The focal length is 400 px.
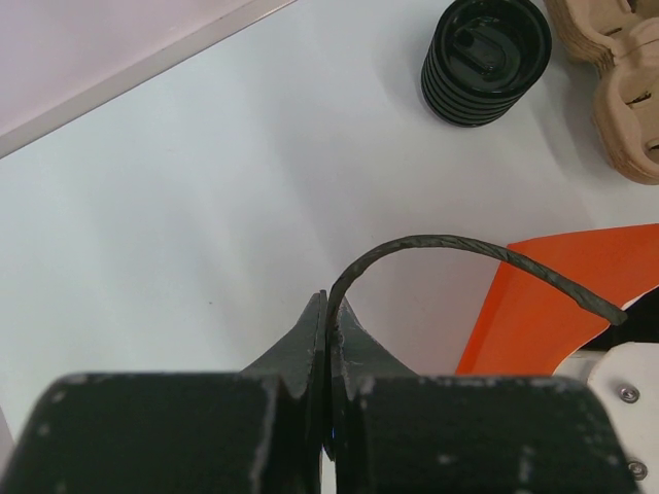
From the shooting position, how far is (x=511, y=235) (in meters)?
0.374

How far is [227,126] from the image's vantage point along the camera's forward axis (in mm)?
404

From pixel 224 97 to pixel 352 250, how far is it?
202mm

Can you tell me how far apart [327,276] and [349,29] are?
245 mm

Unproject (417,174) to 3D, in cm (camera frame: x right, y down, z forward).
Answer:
(8.1, -7.2, 38.4)

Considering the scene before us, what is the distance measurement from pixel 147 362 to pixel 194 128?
9.52 inches

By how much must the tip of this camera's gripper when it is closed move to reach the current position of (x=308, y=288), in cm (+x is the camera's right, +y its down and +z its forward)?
(-2.2, 2.0, 24.1)

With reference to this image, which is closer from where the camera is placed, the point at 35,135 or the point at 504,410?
the point at 504,410

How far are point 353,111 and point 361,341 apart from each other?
1.103 feet

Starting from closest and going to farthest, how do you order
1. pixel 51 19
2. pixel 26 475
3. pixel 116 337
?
1. pixel 26 475
2. pixel 51 19
3. pixel 116 337

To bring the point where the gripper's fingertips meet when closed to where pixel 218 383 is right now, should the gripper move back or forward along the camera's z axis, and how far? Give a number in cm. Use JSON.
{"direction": "back", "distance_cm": 11.5}

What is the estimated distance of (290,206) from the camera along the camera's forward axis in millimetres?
395

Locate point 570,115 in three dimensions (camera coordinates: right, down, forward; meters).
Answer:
(0.223, -0.126, 0.373)

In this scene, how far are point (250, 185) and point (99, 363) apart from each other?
23.9cm

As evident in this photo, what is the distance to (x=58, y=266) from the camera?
16.34 inches

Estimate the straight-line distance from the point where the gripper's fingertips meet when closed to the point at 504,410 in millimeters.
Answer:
118

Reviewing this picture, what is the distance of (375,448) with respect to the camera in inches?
1.29

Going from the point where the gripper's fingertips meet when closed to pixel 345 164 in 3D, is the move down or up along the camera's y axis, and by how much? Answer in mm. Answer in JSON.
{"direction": "up", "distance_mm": 101}

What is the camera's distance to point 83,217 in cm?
41.5

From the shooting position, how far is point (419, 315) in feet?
1.245

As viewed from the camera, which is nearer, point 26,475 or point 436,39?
point 26,475

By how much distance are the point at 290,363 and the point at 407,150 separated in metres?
0.337

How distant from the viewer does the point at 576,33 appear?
1.054 ft

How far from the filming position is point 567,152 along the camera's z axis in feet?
1.220

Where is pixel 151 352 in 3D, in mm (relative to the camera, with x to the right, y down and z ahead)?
(-182, 103, 402)

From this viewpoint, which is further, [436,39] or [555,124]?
[555,124]

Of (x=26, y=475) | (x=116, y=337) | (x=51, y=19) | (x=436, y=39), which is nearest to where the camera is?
(x=26, y=475)
